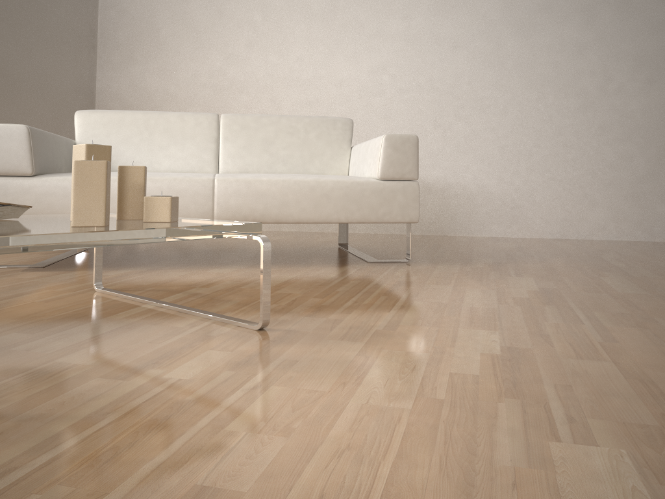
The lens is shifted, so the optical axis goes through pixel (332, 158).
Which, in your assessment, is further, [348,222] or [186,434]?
[348,222]

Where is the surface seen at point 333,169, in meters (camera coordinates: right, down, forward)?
(0.01, 0.06, 3.05)

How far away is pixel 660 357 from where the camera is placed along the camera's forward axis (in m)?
1.14

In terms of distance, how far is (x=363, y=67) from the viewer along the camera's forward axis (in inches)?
174

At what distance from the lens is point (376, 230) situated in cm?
432

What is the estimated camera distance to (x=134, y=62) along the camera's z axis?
4.95m

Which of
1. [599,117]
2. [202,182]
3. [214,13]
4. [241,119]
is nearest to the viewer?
[202,182]

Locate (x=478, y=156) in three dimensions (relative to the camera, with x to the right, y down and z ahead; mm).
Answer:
(1064, -11, 4151)

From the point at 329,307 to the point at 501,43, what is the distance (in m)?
3.11

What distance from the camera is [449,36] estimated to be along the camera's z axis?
425 centimetres

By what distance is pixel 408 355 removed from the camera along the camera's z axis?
3.74ft

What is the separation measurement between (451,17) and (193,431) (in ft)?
12.8

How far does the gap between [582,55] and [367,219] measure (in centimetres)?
245

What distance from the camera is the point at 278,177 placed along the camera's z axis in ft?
7.95

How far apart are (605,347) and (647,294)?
2.52 feet

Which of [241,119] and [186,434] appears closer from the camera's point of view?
[186,434]

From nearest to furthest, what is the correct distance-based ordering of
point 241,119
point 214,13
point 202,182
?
point 202,182
point 241,119
point 214,13

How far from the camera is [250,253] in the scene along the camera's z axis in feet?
9.55

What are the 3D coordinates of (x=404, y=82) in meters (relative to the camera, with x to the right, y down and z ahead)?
(0.55, -0.58, 4.32)

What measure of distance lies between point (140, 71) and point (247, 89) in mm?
1021

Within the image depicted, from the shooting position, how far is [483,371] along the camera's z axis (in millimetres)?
1042

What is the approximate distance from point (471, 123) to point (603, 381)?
10.8 ft
